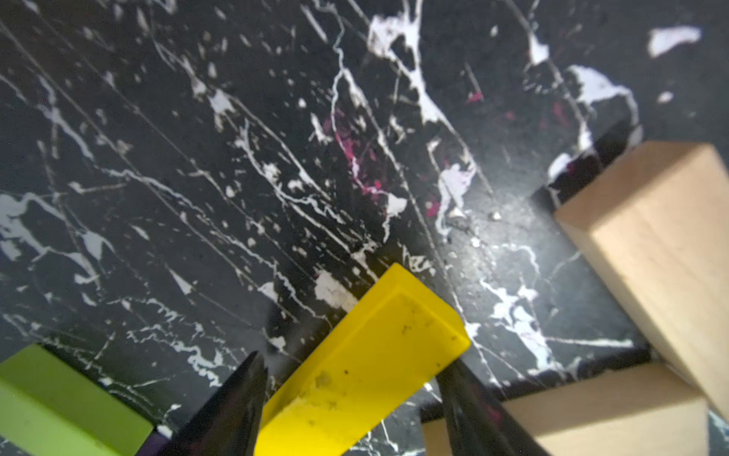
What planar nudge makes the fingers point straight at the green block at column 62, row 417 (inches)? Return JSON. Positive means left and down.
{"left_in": 4.5, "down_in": 0.8}
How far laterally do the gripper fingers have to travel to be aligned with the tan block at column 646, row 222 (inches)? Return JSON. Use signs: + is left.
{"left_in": -2.8}
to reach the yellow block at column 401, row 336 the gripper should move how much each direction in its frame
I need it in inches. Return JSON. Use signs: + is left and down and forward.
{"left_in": -0.5, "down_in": -1.0, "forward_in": -0.3}
